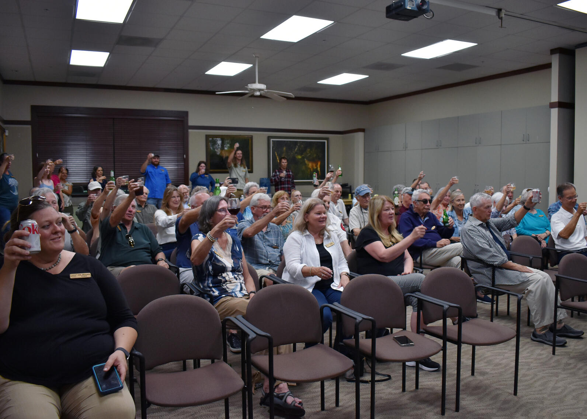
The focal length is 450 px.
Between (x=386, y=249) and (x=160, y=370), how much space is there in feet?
6.40

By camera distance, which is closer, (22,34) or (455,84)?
(22,34)

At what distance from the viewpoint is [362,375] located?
10.4 feet

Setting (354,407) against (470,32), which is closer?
(354,407)

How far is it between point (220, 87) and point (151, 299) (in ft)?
27.6

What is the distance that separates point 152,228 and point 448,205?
13.5 feet

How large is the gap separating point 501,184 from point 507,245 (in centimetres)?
343

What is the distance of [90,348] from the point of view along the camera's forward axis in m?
1.98

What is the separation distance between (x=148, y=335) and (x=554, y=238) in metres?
4.78

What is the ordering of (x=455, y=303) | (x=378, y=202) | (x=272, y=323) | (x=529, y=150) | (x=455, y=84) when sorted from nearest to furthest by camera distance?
(x=272, y=323) → (x=455, y=303) → (x=378, y=202) → (x=529, y=150) → (x=455, y=84)

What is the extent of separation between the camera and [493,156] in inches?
365

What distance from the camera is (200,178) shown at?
34.2 feet

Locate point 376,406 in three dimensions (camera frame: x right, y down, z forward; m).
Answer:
(0.52, 1.24, 2.80)

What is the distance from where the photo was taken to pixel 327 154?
1295cm

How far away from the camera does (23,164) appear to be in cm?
966

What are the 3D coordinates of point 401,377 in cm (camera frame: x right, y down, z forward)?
(78, 121, 320)

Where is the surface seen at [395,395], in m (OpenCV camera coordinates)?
(0.67, 1.23, 2.94)

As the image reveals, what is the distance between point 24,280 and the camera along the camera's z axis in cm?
192

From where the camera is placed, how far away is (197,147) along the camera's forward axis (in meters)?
11.3

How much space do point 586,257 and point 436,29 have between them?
4.04 metres

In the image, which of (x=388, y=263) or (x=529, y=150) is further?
(x=529, y=150)

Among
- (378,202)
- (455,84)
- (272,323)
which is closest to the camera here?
(272,323)

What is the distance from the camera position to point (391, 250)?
3523mm
